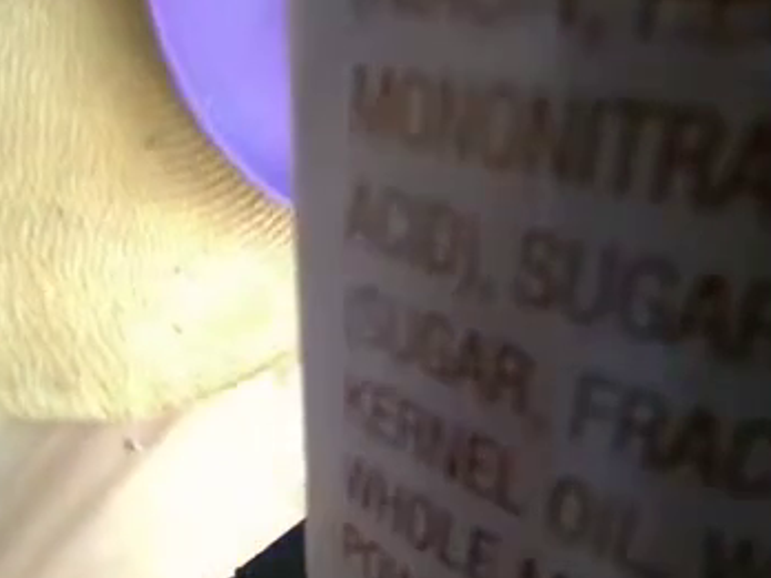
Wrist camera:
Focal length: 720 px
Operator: Along the line the hand is pointing, how far ahead of the fingertips does the purple plate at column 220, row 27 lie, in millimeters? Number only.
Robot: 256
Operator: Should the hand be moved left or right to match up with the purple plate?
Robot: left
Operator: In the picture from the camera on the wrist, what's the up/down difference between the purple plate and the gripper's direction line, in millimeters? Number only. Use signs: + is down.
Robot: -96
